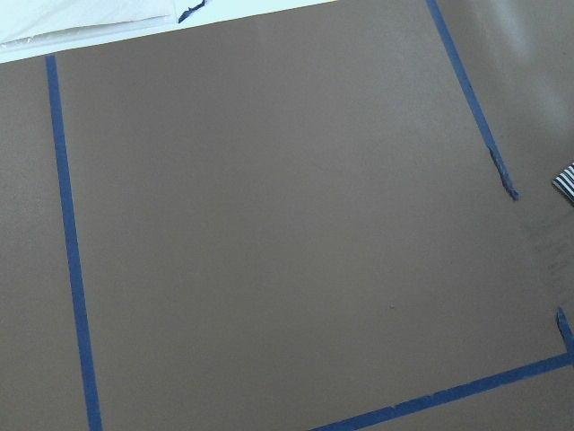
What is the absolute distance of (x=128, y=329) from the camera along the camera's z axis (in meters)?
0.353

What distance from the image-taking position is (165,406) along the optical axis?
0.339 m

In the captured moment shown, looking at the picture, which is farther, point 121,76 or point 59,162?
point 121,76

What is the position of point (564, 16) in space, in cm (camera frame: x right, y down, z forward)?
(30.6, -22.2, 45.7)

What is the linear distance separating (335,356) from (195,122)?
252 mm

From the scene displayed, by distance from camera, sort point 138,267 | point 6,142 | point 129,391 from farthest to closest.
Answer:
point 6,142 > point 138,267 > point 129,391

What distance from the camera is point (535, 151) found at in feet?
1.351

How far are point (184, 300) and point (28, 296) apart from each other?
13.3cm

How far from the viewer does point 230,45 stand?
1.407 feet

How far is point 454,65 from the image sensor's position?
1.423ft

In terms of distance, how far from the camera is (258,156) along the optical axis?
0.398 metres

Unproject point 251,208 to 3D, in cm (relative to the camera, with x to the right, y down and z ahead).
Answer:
(-3.3, -0.8, 38.5)

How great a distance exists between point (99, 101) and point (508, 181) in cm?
40.4

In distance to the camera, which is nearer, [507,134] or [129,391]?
[129,391]

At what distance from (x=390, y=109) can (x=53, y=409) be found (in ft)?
1.318

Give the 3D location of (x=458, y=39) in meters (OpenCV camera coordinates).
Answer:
(0.182, -0.190, 0.443)

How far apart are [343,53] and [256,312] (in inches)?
10.81

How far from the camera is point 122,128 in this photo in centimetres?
40.0

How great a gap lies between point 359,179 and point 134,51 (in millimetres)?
260

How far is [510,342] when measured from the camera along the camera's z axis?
36.2 cm

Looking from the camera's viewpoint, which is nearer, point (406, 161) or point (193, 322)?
point (193, 322)

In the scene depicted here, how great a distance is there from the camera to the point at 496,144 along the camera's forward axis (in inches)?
16.22

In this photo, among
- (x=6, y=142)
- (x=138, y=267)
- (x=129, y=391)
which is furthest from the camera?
(x=6, y=142)
